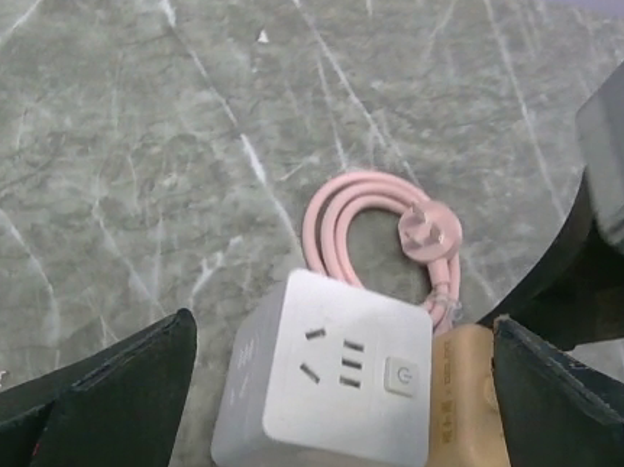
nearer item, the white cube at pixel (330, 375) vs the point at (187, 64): white cube at pixel (330, 375)
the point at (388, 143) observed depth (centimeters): 38.3
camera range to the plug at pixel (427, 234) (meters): 0.331
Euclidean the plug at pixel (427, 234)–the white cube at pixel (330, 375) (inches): 6.6
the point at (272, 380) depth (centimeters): 17.4
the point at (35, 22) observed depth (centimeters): 30.5
